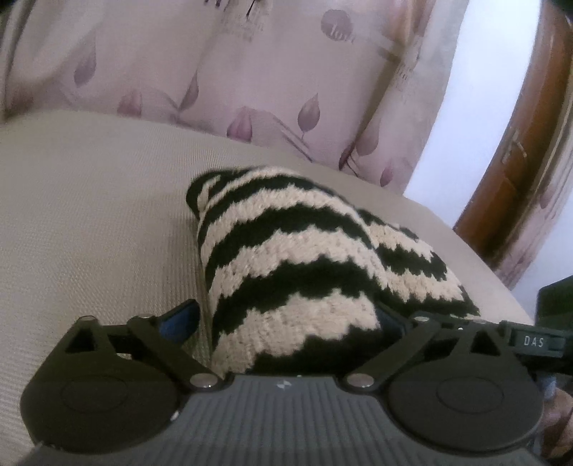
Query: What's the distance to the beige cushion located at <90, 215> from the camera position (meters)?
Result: 0.210 m
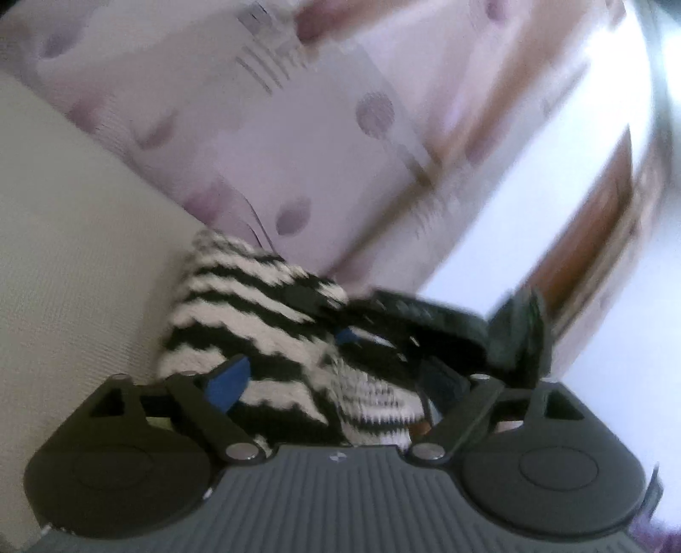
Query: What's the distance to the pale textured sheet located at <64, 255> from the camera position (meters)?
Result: 0.151 m
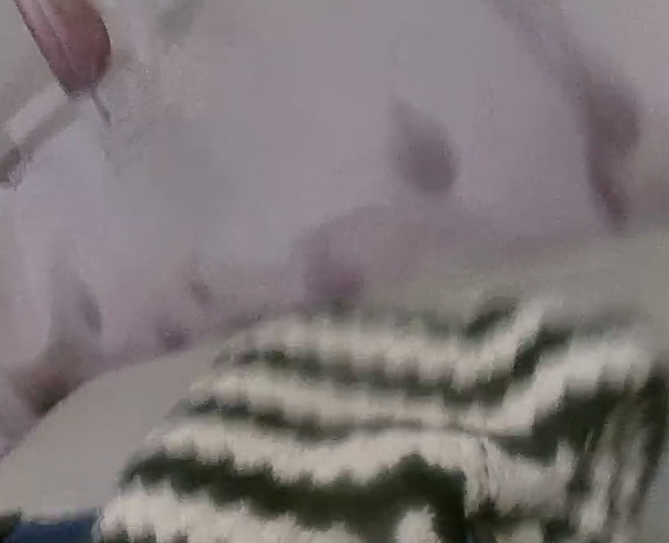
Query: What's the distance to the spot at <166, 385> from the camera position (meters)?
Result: 0.660 m
